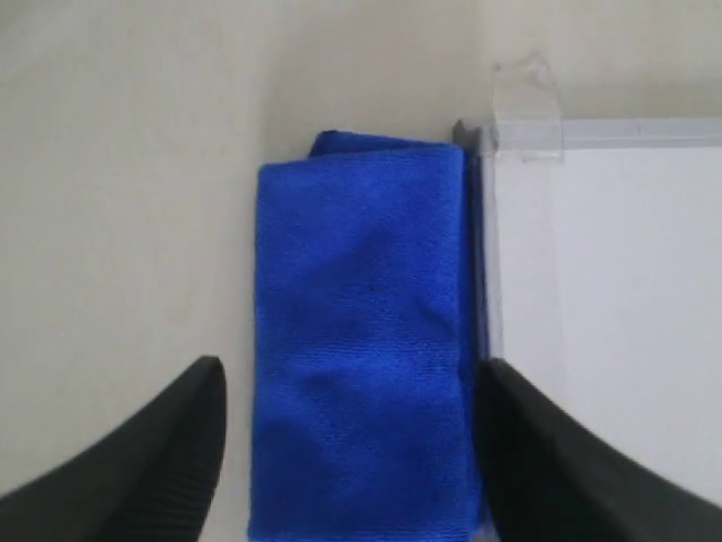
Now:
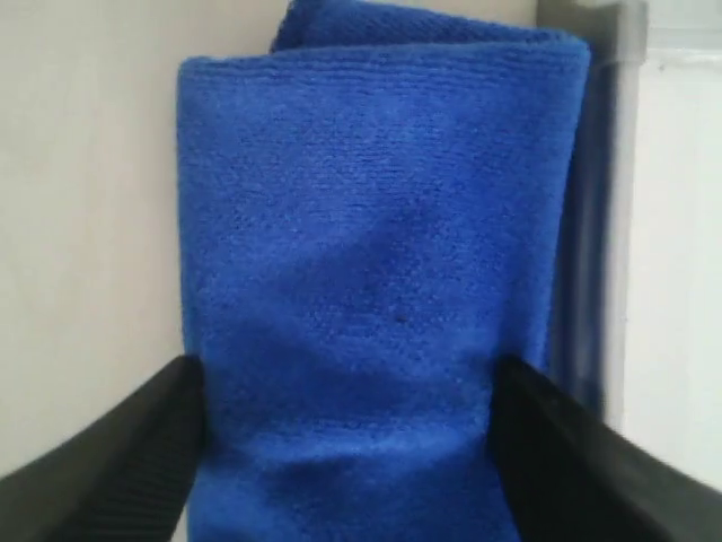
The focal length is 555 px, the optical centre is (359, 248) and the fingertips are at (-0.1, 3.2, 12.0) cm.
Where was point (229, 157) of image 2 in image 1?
[284, 210]
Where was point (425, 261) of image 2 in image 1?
[385, 258]
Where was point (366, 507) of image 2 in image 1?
[354, 400]
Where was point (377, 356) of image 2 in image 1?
[359, 309]
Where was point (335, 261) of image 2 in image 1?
[338, 260]
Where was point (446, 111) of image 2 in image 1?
[393, 181]
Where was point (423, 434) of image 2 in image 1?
[385, 355]
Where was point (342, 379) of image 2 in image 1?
[339, 323]
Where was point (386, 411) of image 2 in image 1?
[363, 340]
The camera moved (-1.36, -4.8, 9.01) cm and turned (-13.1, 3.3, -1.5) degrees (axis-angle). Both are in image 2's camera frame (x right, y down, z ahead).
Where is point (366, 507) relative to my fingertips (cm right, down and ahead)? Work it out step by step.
Same point in image 1: (354, 400)
Lens distortion: small
With the camera's turn undone = (354, 400) rotated by (13.1, -3.3, 1.5) degrees = (320, 269)
Disparity in y = 269 - 507 = -238 px
Pixels from centre = 269 - 248 = 21 px
Depth = (focal length * move down - pixels from centre * move ahead) / disparity = (555 * (-4.8) - 21 * 9.01) / (-238) = (-2664 - 189.21) / (-238) = -2853.21 / (-238) = 12.0 cm
Right of the camera = (x - centre x) * depth / focal length = (366 - 359) * 12.0 / 555 = 0.2 cm
Down from the camera = (y - centre y) * depth / focal length = (507 - 248) * 12.0 / 555 = 5.6 cm
Offset = (right, down, depth) - fingertips = (0.2, 5.6, 12.0) - (-0.1, 3.2, 12.0) = (0.3, 2.4, 0.0) cm
Is that point where the fingertips would close? no
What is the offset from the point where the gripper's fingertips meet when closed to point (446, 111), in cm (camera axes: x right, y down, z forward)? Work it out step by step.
Same point in image 1: (393, 181)
Lens distortion: small
With the camera's turn undone = (393, 181) rotated by (13.1, -3.3, 1.5) degrees = (365, 47)
Disparity in x = 365 - 446 = -81 px
Pixels from centre = 365 - 359 = 6 px
Depth = (focal length * move right - pixels from centre * move ahead) / disparity = (555 * (-1.36) - 6 * 9.01) / (-81) = (-754.8 - 54.06) / (-81) = -808.86 / (-81) = 10.0 cm
Right of the camera = (x - centre x) * depth / focal length = (446 - 359) * 10.0 / 555 = 1.6 cm
Down from the camera = (y - centre y) * depth / focal length = (111 - 248) * 10.0 / 555 = -2.5 cm
Offset = (right, down, depth) - fingertips = (1.6, -2.5, 10.0) - (-0.1, 3.2, 12.0) = (1.7, -5.7, -2.0) cm
Is that point where the fingertips would close? no
